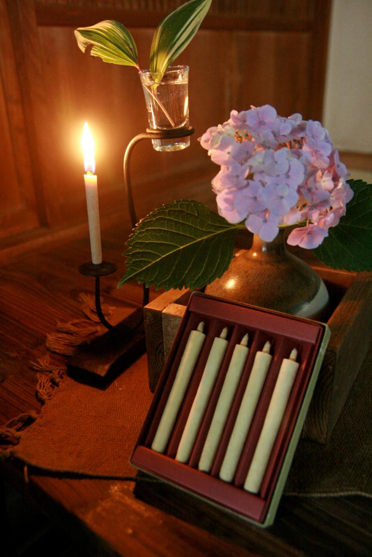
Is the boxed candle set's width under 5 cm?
no
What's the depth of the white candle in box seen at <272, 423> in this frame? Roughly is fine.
60 cm, roughly.
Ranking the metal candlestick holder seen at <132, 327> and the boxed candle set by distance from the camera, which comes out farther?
The metal candlestick holder lies farther out.
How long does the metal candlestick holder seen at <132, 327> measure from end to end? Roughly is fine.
Around 27 cm, longest side.
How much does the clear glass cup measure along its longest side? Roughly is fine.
Around 8 cm long.
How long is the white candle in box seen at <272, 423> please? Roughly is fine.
12 cm, roughly.
